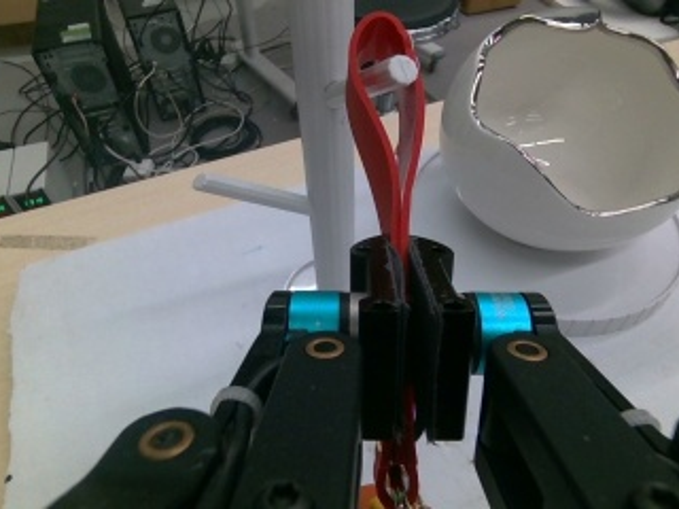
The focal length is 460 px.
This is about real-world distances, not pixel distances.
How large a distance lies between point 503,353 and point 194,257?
247 mm

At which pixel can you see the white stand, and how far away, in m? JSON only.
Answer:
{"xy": [327, 138], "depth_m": 0.161}

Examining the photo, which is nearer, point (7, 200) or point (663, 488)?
point (663, 488)

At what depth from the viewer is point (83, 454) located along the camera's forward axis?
21.0cm

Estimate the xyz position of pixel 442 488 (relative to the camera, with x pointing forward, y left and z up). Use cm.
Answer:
(19.5, -4.4, -10.1)

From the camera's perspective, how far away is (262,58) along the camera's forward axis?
182.3cm

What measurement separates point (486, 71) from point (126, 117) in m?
1.363

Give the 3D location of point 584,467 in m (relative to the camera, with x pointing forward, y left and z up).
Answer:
(0.049, -0.027, -0.023)

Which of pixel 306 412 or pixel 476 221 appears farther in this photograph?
pixel 476 221

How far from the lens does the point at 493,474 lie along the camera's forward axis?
7.2cm

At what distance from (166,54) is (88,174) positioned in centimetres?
45.1

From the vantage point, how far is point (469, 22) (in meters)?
2.135

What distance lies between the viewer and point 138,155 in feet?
4.732

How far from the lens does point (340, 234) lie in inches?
7.79

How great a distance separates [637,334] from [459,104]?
156mm

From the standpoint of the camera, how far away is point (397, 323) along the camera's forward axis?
80 mm

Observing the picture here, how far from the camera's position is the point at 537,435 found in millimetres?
56

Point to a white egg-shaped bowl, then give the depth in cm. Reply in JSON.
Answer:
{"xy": [584, 138], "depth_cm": 28.2}

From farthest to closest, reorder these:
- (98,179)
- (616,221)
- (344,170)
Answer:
(98,179) > (616,221) > (344,170)
